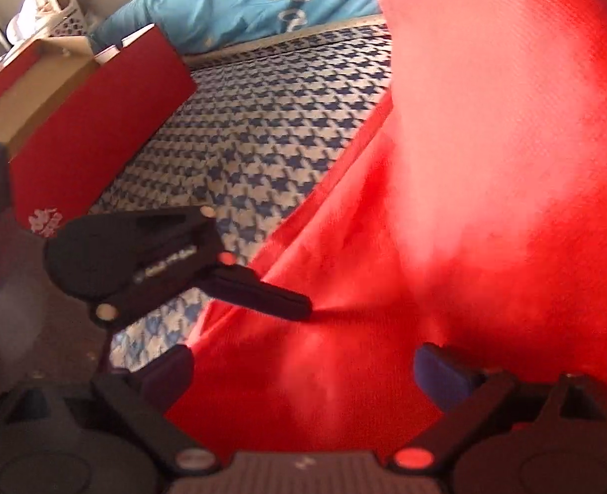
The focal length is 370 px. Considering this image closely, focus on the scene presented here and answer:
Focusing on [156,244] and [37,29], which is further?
[37,29]

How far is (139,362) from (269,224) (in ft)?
0.424

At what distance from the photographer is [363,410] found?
0.141 m

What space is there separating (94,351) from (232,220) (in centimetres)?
16.4

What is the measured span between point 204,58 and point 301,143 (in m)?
0.372

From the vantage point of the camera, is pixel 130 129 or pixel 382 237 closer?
pixel 382 237

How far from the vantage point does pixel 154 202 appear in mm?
341

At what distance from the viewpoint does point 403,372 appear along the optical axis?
14.4cm

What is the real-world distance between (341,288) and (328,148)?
4.83 inches

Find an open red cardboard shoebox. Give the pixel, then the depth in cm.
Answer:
[97, 128], 37.9 cm

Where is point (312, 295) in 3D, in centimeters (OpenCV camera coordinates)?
(0.5, 2.6, 19.4)

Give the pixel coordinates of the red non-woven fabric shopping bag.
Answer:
(519, 168)

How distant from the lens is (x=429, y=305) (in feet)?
0.507

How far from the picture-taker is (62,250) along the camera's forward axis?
130 mm

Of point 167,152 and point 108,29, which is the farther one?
point 108,29

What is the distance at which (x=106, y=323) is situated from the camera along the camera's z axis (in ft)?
0.407

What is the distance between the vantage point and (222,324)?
0.656 ft

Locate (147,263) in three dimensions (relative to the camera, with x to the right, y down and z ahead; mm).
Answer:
(-66, 6, 148)

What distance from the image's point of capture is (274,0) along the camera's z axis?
0.415m
